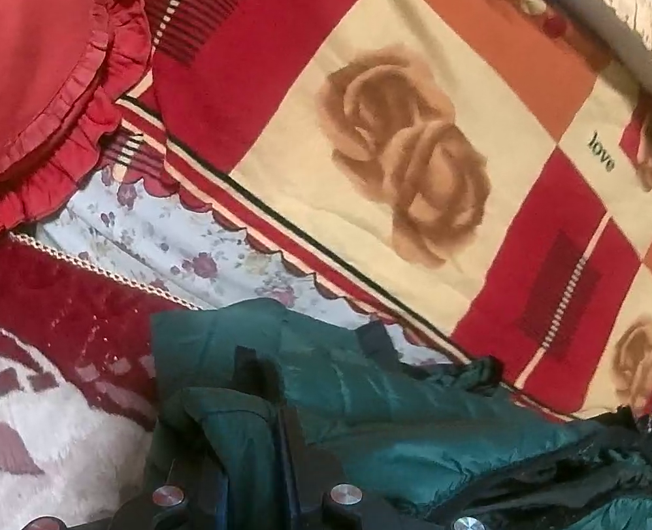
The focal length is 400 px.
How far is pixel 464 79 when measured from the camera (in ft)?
1.20

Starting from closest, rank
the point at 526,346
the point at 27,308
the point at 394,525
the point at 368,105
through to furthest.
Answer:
the point at 394,525 < the point at 27,308 < the point at 368,105 < the point at 526,346

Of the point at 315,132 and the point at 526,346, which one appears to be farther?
the point at 526,346

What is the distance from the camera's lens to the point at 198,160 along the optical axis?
1.058 ft

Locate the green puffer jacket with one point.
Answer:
[387,419]

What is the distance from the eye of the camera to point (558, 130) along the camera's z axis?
1.307ft

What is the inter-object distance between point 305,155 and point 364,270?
118 millimetres

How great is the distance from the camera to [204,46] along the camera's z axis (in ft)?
0.99

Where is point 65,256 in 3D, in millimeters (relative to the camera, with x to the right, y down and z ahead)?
(-228, -14, 305)

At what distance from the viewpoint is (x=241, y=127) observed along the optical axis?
13.01 inches

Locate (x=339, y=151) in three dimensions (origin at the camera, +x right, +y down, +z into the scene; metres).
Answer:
(0.015, -0.104, 0.361)

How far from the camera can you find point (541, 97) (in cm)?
38.2

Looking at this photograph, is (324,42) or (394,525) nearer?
(394,525)

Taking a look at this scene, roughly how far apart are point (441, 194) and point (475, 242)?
64 mm

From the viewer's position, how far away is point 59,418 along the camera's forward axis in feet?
0.69

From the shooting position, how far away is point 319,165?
14.08 inches

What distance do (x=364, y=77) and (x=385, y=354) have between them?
262 mm

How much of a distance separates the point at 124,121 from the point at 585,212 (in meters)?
0.52
